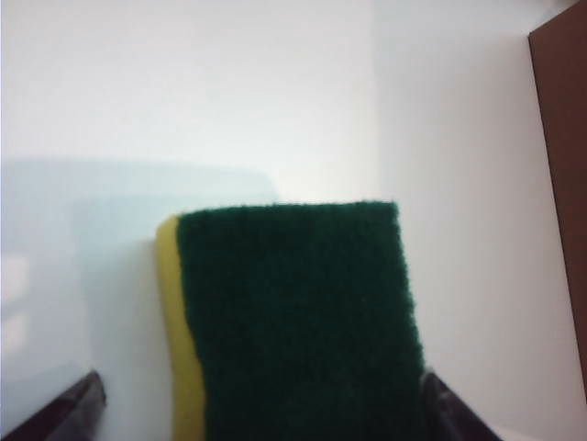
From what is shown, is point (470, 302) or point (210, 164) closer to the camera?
point (210, 164)

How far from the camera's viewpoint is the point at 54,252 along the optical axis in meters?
0.106

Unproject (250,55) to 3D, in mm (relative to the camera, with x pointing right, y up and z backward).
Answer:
(-18, 59, -149)

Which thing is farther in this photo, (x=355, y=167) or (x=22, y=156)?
(x=355, y=167)

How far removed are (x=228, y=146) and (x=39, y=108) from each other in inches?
2.08

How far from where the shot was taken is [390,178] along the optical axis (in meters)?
0.172

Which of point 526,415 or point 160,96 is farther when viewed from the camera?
point 526,415

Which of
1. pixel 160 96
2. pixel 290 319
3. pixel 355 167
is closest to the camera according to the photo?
pixel 290 319

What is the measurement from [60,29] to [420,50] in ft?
0.498

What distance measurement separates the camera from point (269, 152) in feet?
0.474

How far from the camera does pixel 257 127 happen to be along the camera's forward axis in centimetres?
14.4

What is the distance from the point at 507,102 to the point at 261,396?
209mm

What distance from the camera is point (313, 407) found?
10.1cm

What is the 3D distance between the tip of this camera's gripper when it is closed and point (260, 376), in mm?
3

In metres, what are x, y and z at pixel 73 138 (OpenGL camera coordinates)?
(-0.062, 0.023, -0.114)

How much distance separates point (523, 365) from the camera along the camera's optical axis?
0.189 metres

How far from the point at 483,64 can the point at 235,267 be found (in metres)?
0.195

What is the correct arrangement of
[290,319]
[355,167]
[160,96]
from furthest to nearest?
[355,167] > [160,96] > [290,319]

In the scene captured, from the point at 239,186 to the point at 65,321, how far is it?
0.062m

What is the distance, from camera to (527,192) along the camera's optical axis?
0.724ft

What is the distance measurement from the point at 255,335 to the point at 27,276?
5.8 centimetres

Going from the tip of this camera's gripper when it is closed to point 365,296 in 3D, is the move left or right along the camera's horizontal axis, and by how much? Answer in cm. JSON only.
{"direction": "right", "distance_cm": 2.7}

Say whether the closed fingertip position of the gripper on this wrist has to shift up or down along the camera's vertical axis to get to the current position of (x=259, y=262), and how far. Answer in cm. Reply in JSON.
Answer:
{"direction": "up", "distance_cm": 2.8}

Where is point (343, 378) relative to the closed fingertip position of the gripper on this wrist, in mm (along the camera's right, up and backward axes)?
(20, -2, -12)

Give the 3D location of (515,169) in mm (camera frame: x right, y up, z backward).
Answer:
(113, 27, -220)

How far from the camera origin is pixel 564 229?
220 millimetres

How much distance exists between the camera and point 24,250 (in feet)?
0.337
